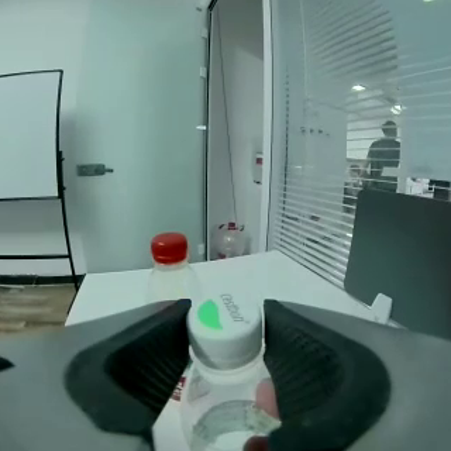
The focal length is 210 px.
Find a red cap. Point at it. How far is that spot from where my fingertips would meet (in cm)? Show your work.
Where the fingertips would meet: pixel (211, 296), depth: about 10.7 cm
Red cap: pixel (168, 247), depth: about 17.5 cm
Forward = object depth - fingertip depth = 17.5 - 10.7 = 6.8 cm
Right of the fingertips: about -4.1 cm
Down from the fingertips: about -0.9 cm
Total distance = sqrt(forward^2 + right^2 + down^2) = sqrt(6.8^2 + (-4.1)^2 + (-0.9)^2) = 8.0 cm
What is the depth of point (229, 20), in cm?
177.5
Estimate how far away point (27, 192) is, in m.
1.143
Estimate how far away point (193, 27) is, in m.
1.439
